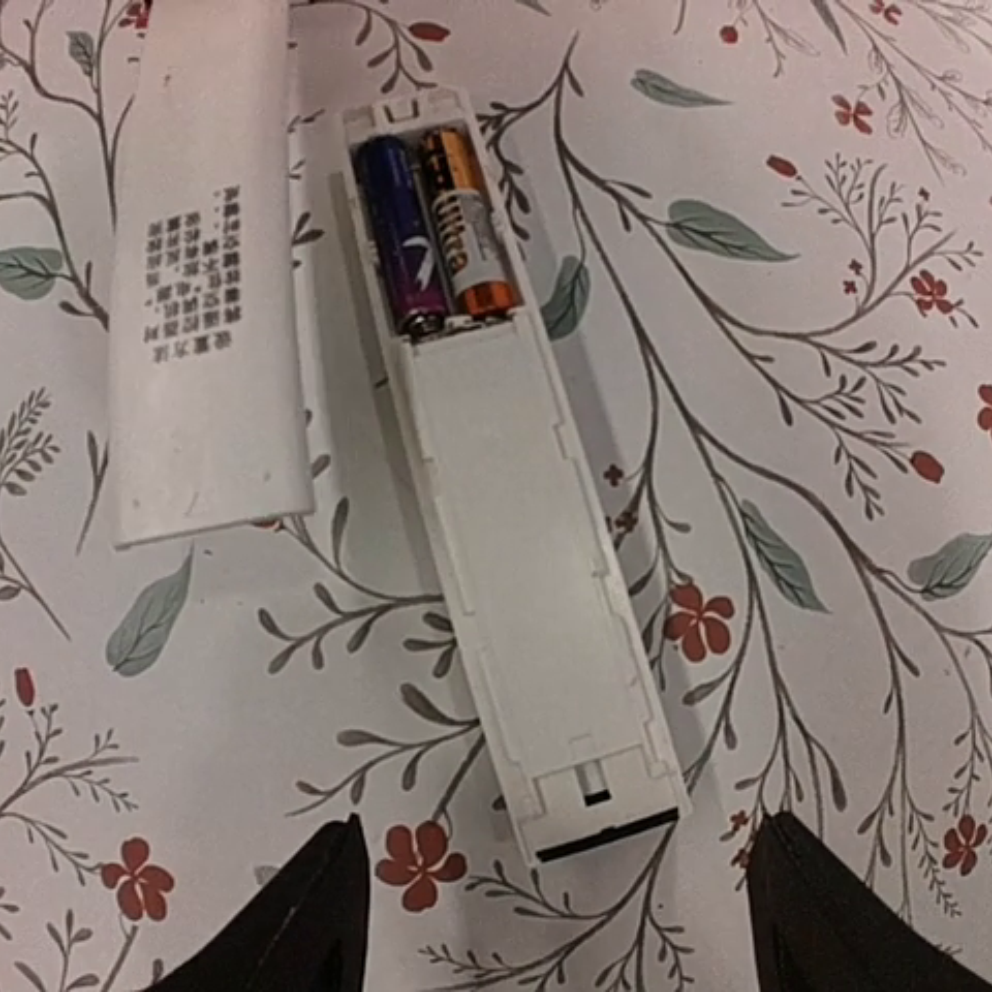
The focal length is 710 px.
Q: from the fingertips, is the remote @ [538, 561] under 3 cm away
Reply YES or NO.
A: NO
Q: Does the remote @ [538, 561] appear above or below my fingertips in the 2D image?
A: above
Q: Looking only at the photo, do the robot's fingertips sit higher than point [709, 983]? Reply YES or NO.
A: YES
